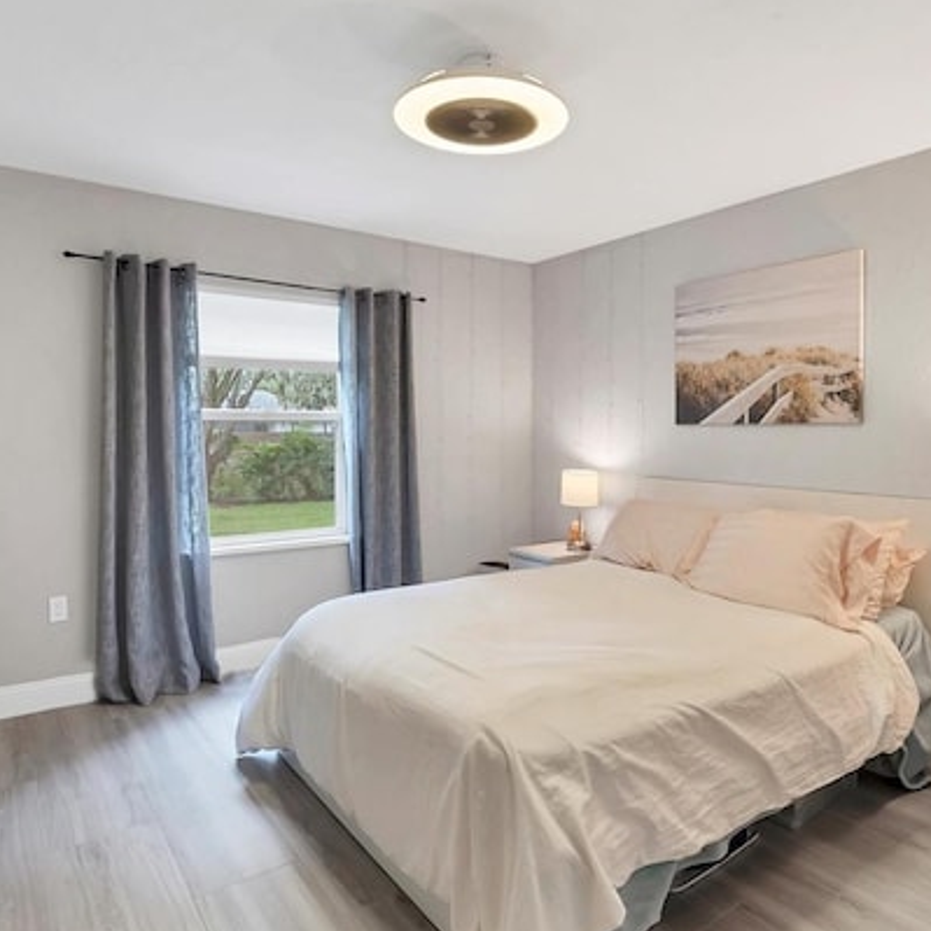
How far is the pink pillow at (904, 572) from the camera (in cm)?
281.1
